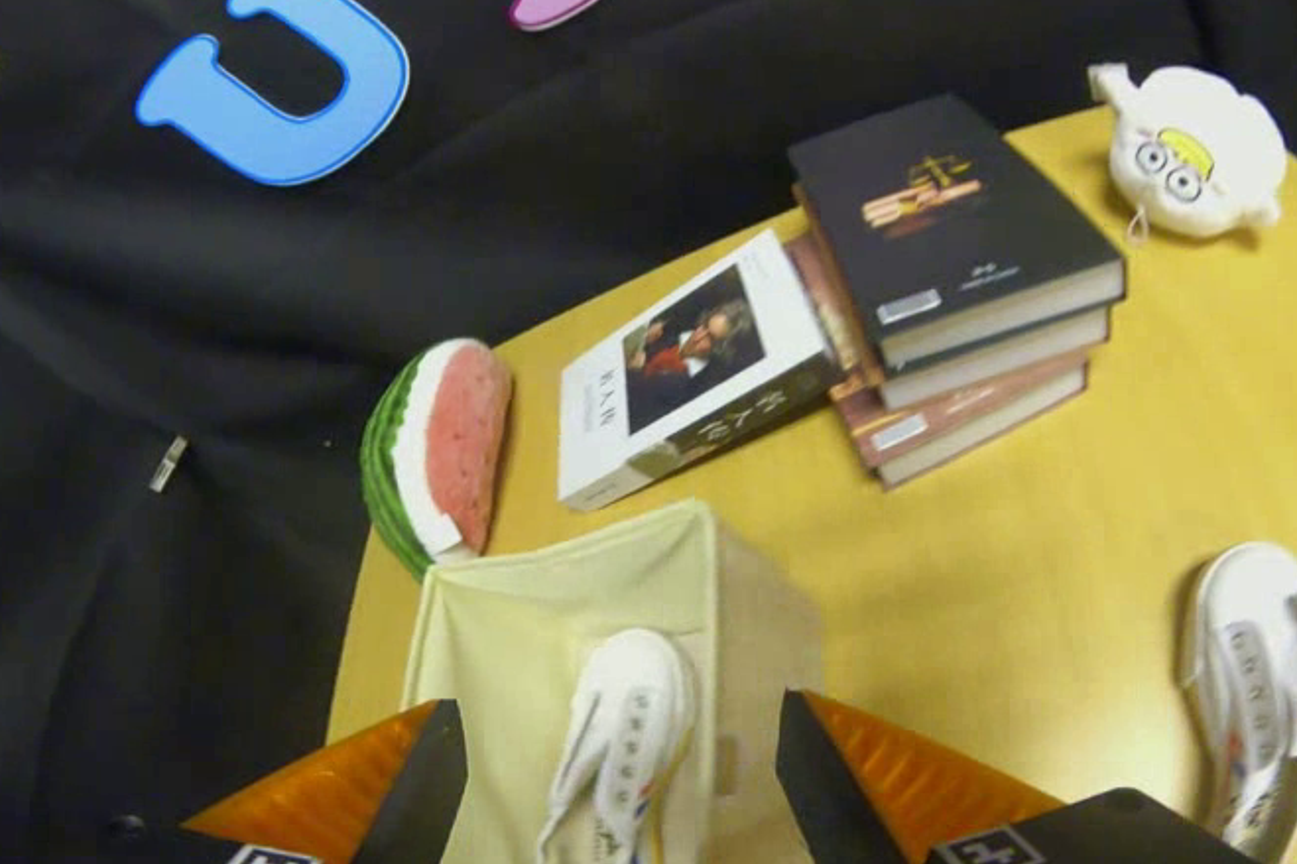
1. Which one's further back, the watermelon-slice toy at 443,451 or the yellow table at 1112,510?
The watermelon-slice toy
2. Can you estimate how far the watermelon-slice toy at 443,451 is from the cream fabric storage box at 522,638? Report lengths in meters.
0.243 m
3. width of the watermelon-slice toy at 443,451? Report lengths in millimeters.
131 mm
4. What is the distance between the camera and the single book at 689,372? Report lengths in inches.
19.2 in
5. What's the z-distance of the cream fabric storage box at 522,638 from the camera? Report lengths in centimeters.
39.7 cm
